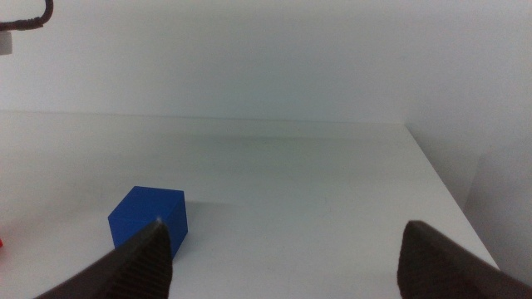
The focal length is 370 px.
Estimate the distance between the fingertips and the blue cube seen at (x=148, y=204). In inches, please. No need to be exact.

My estimate: 10 in.

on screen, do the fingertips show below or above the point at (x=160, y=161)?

The fingertips appear below the point at (x=160, y=161) in the picture.

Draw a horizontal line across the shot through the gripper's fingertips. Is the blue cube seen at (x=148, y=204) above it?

Yes.

